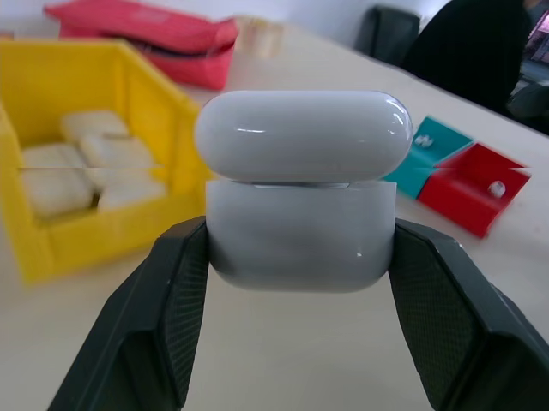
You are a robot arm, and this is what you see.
Find the depth of the white case at (301, 215). I need it in centimeters. Leave out the unit.
8.5
I'd like to know the distance between the white case at (301, 215) and the point at (376, 103). I need it in centimeters. Leave out the unit.
3.2
Estimate how far from the lens the point at (233, 154) is. I need it in centimeters. Leave out the unit.
8.0
What is the direct line distance between the point at (166, 93) and the point at (128, 239)? I need it in centimeters. Leave out the unit.
10.8
Quick one: depth of the point at (189, 264)? I need it in centimeters. Leave out the unit.
7.6
